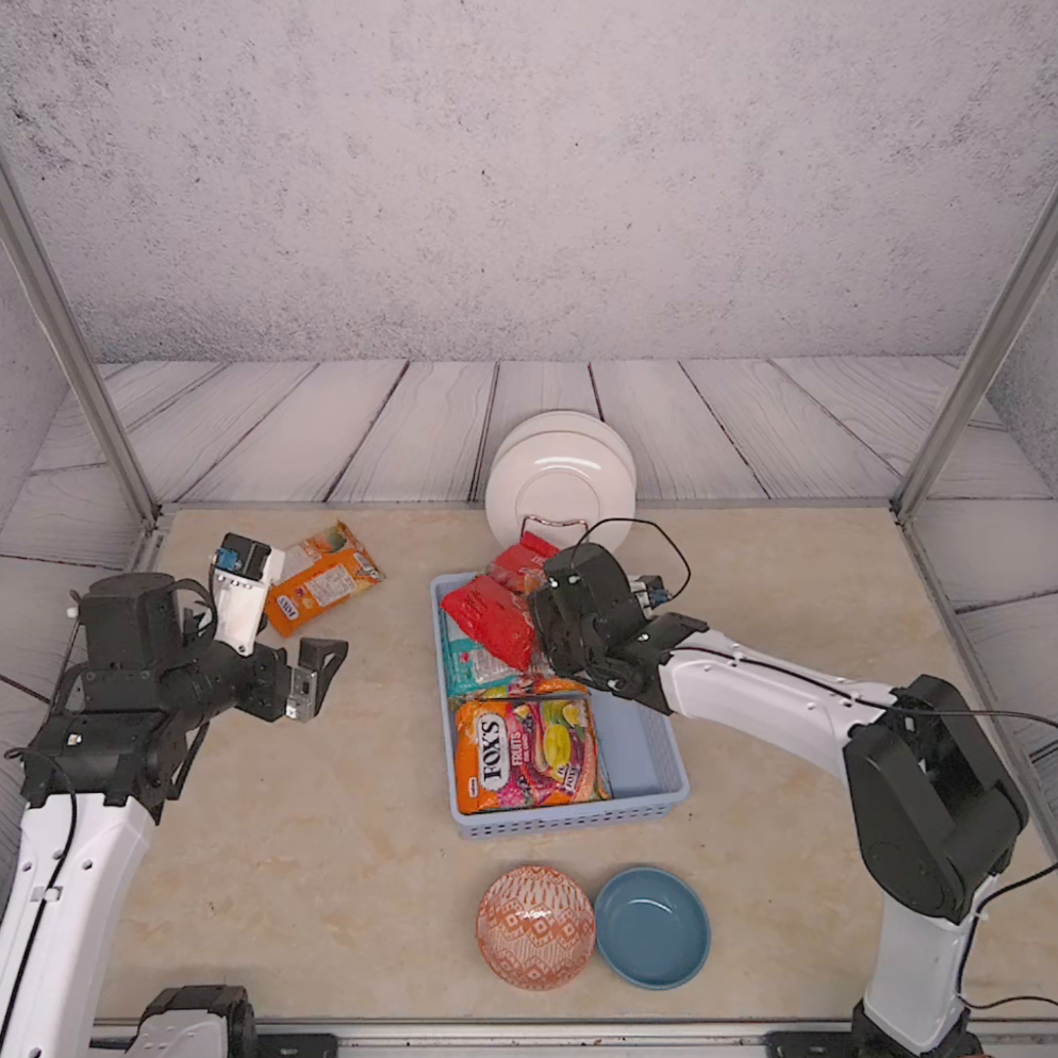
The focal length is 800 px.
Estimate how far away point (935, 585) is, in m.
1.197
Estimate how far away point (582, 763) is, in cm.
88.4
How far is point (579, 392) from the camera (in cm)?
110.8
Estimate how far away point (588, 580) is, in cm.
70.8
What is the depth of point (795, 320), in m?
1.031
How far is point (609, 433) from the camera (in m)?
1.065
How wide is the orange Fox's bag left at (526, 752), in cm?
15.9
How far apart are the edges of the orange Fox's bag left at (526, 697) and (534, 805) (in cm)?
12.3
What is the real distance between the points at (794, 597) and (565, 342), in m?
0.475
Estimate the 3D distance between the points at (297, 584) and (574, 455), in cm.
41.9
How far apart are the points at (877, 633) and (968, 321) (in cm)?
41.8
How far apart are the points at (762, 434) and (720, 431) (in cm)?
6.5
